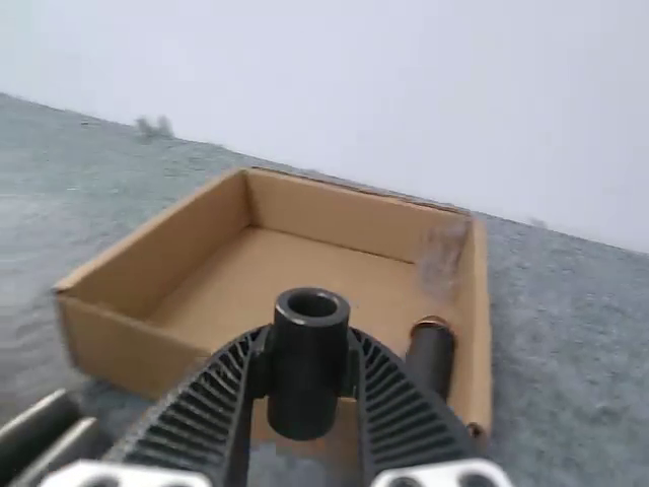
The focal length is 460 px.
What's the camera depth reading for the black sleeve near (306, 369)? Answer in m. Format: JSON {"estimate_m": 0.113}
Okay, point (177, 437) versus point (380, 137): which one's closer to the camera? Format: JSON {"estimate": "point (177, 437)"}
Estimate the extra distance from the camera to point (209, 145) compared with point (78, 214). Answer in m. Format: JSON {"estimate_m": 0.123}
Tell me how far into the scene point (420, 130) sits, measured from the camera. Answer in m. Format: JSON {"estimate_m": 0.389}
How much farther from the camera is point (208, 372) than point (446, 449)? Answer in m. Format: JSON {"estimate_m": 0.021}
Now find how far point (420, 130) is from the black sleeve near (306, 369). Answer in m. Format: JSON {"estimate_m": 0.316}
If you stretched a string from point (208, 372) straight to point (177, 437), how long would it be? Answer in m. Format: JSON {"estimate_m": 0.019}
